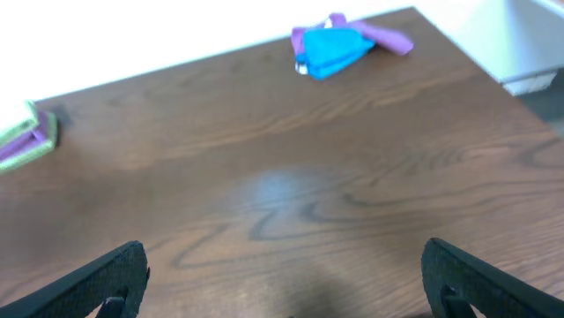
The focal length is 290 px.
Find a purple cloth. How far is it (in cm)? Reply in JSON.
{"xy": [390, 39], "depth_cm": 67.8}
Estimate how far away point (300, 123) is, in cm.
61.3
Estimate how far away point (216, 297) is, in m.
0.43
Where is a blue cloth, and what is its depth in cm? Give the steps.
Pixel: (336, 47)
Edges: (303, 63), (355, 30)
Size in the image = √((355 − 303)² + (63 − 30)²) = 62 px
Real size ≈ 13.8 cm
Depth = focal length × real size / size in the image = 290 × 13.8 / 62 = 64.5 cm
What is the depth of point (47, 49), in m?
0.74
